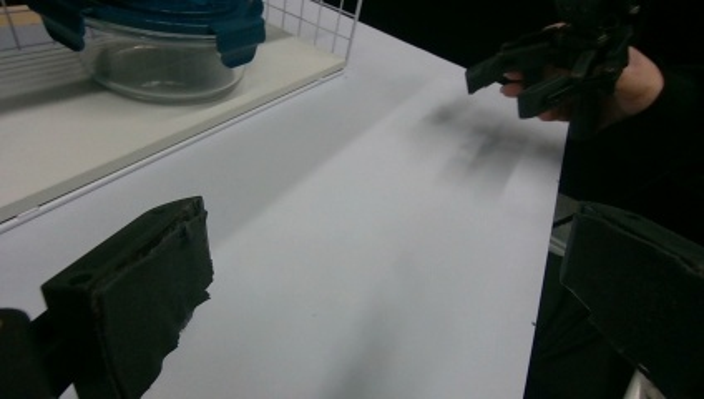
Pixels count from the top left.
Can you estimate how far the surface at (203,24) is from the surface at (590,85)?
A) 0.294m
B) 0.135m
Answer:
A
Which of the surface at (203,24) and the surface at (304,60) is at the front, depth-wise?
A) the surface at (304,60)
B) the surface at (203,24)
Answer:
B
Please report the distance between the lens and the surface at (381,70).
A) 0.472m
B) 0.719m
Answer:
A
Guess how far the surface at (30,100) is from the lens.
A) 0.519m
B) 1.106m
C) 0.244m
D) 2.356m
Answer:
C
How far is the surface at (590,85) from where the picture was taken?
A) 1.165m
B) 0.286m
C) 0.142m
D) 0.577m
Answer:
B
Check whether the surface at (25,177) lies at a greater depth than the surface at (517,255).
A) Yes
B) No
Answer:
B
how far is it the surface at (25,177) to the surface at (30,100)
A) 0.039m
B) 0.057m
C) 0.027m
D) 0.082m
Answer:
D
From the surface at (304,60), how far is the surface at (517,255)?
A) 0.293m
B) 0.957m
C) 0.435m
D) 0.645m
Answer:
A
